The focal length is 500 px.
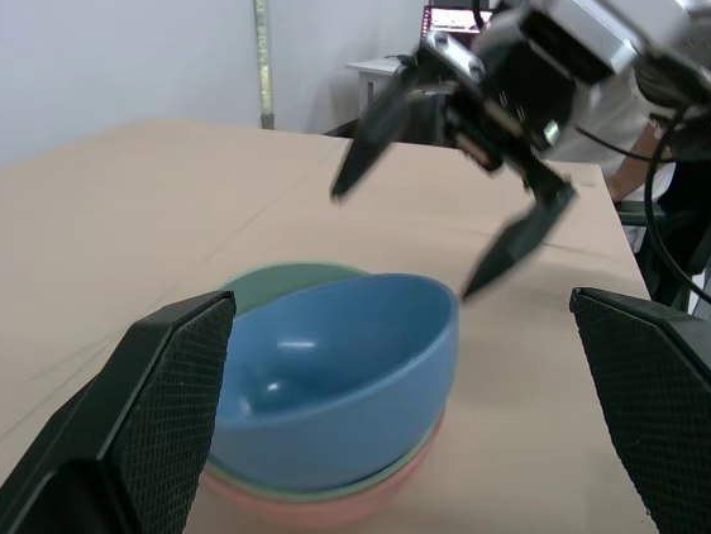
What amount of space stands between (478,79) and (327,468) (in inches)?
6.62

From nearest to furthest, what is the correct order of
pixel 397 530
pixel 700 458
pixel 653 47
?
pixel 700 458, pixel 653 47, pixel 397 530

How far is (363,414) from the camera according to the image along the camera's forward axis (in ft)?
0.584

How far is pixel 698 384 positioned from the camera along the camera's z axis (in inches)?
2.51

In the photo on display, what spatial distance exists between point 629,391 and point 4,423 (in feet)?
1.112

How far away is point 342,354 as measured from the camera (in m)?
0.277

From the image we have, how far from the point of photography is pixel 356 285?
27.5cm

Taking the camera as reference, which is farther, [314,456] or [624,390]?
[314,456]

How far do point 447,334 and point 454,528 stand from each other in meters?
0.108

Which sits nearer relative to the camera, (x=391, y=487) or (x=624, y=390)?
(x=624, y=390)

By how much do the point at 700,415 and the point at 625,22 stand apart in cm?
16.0

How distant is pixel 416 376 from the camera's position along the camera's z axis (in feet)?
0.618

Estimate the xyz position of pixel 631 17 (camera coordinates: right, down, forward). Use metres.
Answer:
(0.096, -0.087, 0.171)

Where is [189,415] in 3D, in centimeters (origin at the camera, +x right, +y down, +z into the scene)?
(-2.6, 2.3, 7.7)

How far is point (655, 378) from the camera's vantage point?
74 mm

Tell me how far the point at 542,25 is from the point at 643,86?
0.341ft

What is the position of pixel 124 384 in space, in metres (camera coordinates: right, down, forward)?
(-0.030, 0.015, 0.064)

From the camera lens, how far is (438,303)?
0.234 metres

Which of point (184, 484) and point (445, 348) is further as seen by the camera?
point (445, 348)

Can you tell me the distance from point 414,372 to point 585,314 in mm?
94

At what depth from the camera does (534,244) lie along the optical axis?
0.721ft

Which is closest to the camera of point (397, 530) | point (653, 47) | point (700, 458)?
point (700, 458)

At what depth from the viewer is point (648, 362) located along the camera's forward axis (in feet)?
0.249
